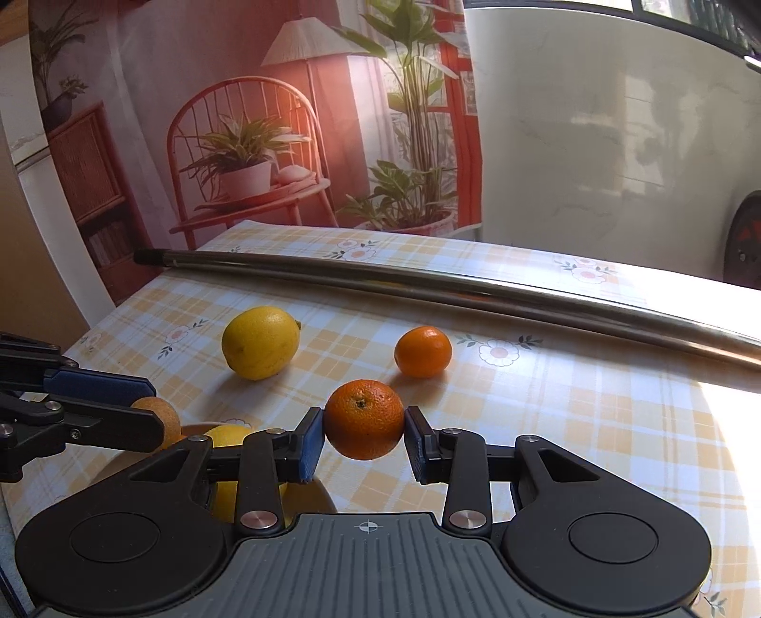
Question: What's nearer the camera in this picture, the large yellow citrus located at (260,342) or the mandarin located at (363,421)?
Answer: mandarin

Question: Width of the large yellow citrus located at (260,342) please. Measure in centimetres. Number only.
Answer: 5.3

